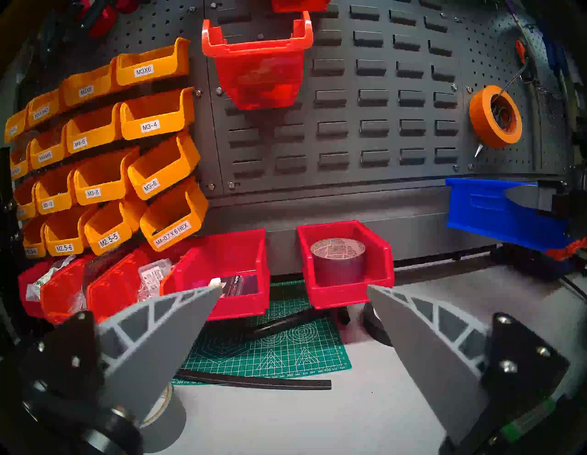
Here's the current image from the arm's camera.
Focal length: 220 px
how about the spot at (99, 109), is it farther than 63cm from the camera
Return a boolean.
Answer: False
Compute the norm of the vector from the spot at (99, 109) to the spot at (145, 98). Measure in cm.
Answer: 8.8cm
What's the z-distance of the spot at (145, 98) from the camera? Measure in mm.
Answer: 300mm
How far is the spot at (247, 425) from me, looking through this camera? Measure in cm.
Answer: 21.4cm
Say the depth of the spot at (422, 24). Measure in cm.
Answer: 31.7cm
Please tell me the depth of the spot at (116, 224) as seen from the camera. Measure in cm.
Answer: 35.4cm
